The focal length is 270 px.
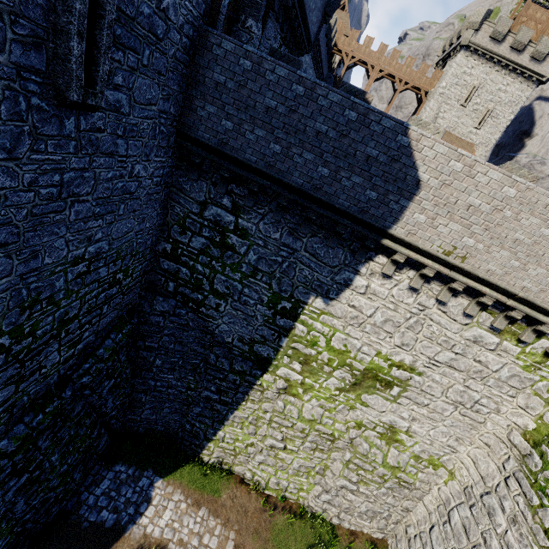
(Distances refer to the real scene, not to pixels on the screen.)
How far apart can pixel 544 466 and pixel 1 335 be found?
619 inches

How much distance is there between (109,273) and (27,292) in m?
2.53

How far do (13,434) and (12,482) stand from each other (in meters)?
1.56

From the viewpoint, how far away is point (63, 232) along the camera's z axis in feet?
19.4

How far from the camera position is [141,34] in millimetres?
5465

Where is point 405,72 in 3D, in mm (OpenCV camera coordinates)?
(17454, -26954, 36625)

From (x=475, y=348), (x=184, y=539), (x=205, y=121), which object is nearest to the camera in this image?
(x=205, y=121)

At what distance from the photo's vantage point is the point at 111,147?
607 cm

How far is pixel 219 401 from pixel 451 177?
12.0 metres

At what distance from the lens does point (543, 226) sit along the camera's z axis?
725 cm

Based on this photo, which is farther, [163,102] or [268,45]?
[268,45]

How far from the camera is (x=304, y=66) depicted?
31.2 metres

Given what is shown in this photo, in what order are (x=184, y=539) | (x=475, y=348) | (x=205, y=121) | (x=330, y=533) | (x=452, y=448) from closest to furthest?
(x=205, y=121) < (x=475, y=348) < (x=184, y=539) < (x=452, y=448) < (x=330, y=533)

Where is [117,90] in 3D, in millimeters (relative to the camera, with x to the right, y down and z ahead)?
(-3172, -3708, 5531)

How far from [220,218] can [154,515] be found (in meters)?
11.8

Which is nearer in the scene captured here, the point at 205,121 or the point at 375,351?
the point at 205,121

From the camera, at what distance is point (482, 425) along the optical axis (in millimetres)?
10734

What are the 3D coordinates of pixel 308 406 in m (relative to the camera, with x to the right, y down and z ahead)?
(1.48, 5.75, 11.98)

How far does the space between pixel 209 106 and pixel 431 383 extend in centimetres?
1208

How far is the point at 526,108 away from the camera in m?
52.9

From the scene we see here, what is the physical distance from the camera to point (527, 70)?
31.7m

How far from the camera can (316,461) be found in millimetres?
12547

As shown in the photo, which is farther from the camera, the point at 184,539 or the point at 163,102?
the point at 184,539
